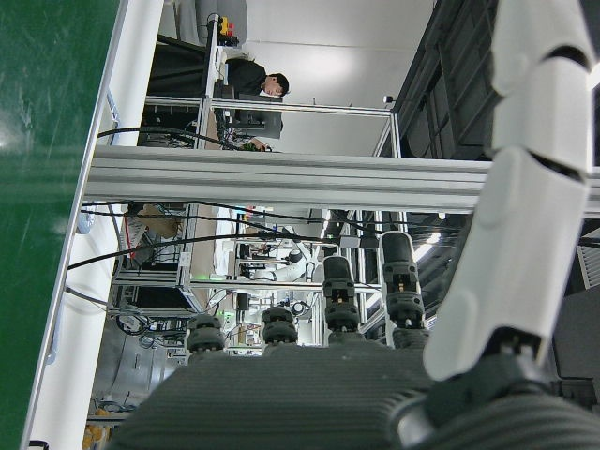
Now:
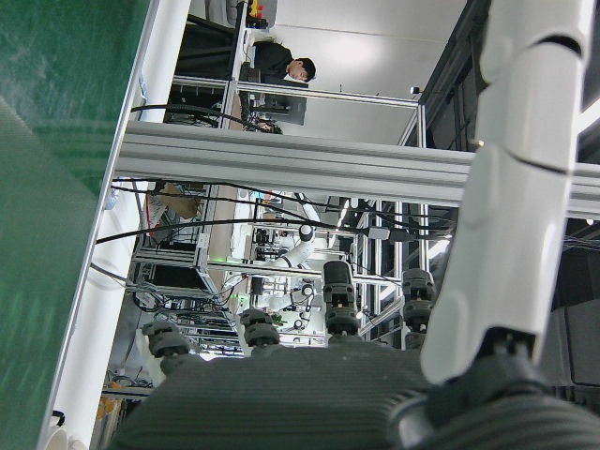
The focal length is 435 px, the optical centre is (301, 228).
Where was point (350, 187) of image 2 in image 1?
[321, 196]
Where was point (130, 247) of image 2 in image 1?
[110, 269]
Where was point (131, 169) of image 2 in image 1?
[107, 192]
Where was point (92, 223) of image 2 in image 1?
[62, 246]
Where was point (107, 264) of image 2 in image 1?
[86, 289]
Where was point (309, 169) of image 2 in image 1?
[281, 181]
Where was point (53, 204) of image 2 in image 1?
[22, 228]
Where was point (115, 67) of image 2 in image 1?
[80, 91]
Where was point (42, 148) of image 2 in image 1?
[8, 174]
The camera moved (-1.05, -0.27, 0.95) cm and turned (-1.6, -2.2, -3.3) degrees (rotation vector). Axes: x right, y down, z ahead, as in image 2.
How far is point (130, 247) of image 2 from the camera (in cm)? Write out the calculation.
Same point in image 1: (110, 269)
Lens distortion: small
With the camera's turn undone = (110, 269) rotated by (1.6, 2.2, 3.3) degrees = (128, 246)
Disparity in x = 128 − 130 = -2 px, too small to triangulate
Depth by eye ≈ 113.4 cm
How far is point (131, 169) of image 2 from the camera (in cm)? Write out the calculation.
Same point in image 1: (107, 192)
Lens distortion: small
With the camera's turn undone = (107, 192) rotated by (1.6, 2.2, 3.3) degrees = (129, 170)
Disparity in x = 129 − 131 = -2 px, too small to triangulate
Depth by eye ≈ 52.5 cm
